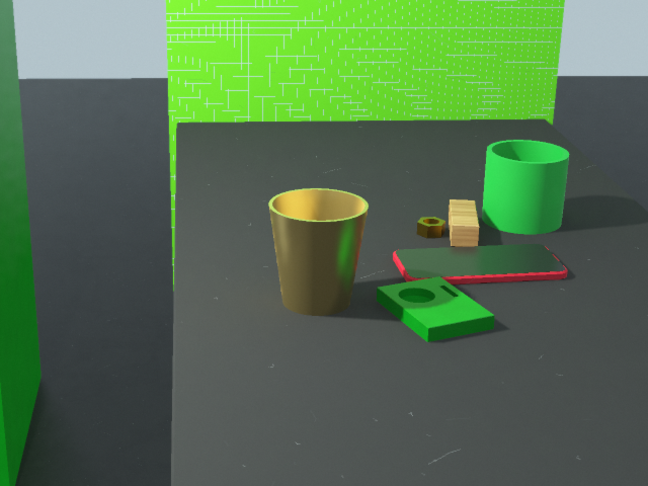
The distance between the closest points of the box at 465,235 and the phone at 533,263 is 13 mm.
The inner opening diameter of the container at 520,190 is 75 mm.
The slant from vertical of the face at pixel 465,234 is 0°.
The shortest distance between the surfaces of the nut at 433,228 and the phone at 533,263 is 44 mm.
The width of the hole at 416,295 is 32 mm.
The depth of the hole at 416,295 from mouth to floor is 8 mm.
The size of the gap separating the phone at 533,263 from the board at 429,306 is 7 mm.
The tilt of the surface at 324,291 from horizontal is 82°.
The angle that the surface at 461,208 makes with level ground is 0°.
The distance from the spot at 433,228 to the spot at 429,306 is 196 mm.
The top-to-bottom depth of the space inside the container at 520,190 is 70 mm.
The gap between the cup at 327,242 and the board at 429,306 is 22 mm.
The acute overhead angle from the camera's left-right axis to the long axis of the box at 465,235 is 86°.
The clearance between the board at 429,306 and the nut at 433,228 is 128 mm.
